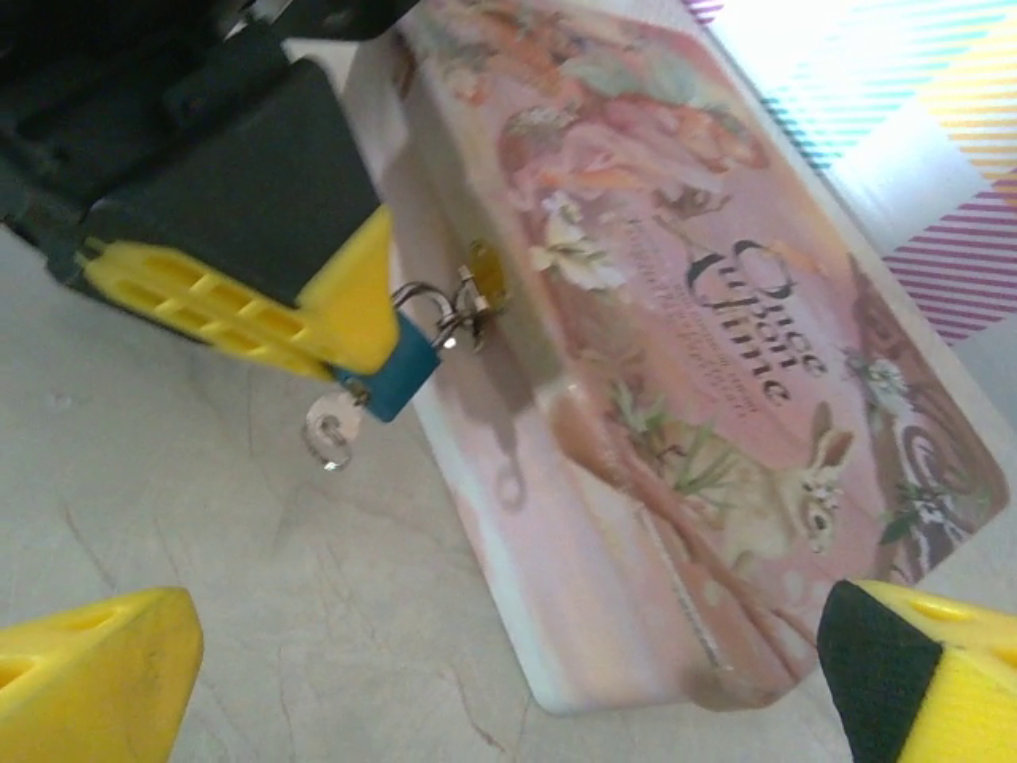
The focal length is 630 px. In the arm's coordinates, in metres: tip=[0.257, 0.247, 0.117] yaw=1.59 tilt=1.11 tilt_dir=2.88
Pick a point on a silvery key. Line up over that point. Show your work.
Silvery key: pixel (329, 429)
Spot straight below the gripper: (324, 699)
Offset right in the picture ≈ -0.019 m
Offset up in the picture ≈ 0.057 m
Picture right, in the arm's axes = (cos(yaw), sin(yaw)) = (cos(1.59), sin(1.59)) = (-0.019, 1.000)
Picture up, in the arm's axes = (-sin(yaw), cos(yaw)) = (-1.000, -0.019)
Move = offset right * picture right + offset up * picture up = -0.019 * (-0.019, 1.000) + 0.057 * (-1.000, -0.019) = (-0.057, -0.020) m
Goal = tip + move = (0.257, 0.247) + (-0.057, -0.020) = (0.200, 0.227) m
Length of the move = sqrt((-0.057)^2 + (-0.020)^2) = 0.060 m
Lined up to begin with (within 0.02 m)? 0.060 >= 0.02, so no
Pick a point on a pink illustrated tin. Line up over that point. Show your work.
Pink illustrated tin: pixel (684, 366)
Spot straight below the gripper: (324, 699)
Offset right in the picture ≈ 0.068 m
Offset up in the picture ≈ 0.080 m
Picture right, in the arm's axes = (cos(yaw), sin(yaw)) = (cos(1.59), sin(1.59)) = (-0.019, 1.000)
Picture up, in the arm's axes = (-sin(yaw), cos(yaw)) = (-1.000, -0.019)
Move = offset right * picture right + offset up * picture up = 0.068 * (-0.019, 1.000) + 0.080 * (-1.000, -0.019) = (-0.081, 0.066) m
Goal = tip + move = (0.257, 0.247) + (-0.081, 0.066) = (0.176, 0.313) m
Length of the move = sqrt((-0.081)^2 + 0.066^2) = 0.104 m
Lined up to begin with (within 0.02 m)? 0.104 >= 0.02, so no
